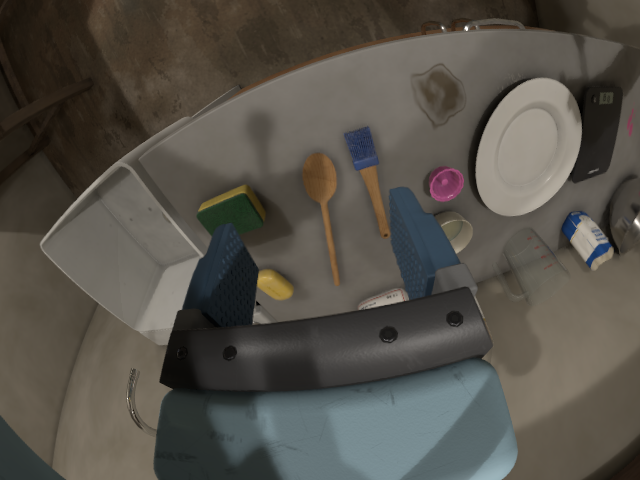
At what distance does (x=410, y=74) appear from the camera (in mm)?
266

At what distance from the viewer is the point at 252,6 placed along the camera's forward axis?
72.7 centimetres

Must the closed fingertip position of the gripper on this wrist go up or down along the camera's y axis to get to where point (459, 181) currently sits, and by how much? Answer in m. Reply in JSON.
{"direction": "up", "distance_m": 0.087}

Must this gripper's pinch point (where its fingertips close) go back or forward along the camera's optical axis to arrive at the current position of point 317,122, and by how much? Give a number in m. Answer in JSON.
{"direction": "forward", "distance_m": 0.181}

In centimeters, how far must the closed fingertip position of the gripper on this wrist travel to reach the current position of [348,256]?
36.4

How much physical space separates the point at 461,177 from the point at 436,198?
0.053 m

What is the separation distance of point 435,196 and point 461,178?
0.168 ft

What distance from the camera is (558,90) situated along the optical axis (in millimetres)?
228

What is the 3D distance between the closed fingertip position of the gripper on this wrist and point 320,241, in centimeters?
32.7

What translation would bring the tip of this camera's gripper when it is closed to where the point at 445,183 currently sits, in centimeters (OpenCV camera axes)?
(19.7, -8.5, 22.9)

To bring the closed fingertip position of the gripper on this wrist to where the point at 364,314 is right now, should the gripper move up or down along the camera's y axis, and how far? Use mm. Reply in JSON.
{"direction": "down", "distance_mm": 23}

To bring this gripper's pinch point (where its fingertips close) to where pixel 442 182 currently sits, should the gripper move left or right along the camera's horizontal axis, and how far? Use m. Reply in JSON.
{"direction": "right", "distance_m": 0.191}

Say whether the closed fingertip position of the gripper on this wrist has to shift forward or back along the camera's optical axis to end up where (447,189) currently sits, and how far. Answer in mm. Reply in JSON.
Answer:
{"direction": "forward", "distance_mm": 245}

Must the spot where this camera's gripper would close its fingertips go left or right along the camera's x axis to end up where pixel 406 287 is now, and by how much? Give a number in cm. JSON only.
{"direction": "right", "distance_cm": 4.2}

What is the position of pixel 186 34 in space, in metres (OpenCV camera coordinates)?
(-0.587, -0.904, 0.767)

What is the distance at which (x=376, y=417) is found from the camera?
4.5 cm

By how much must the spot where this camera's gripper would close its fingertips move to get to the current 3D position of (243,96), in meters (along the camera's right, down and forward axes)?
(-0.095, -0.178, 0.149)

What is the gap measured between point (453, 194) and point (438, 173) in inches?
2.19

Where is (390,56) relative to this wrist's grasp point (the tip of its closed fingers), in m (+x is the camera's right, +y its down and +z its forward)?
(0.088, -0.221, 0.120)

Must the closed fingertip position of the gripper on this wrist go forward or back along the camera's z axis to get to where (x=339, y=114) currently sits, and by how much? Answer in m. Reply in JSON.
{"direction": "forward", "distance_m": 0.174}
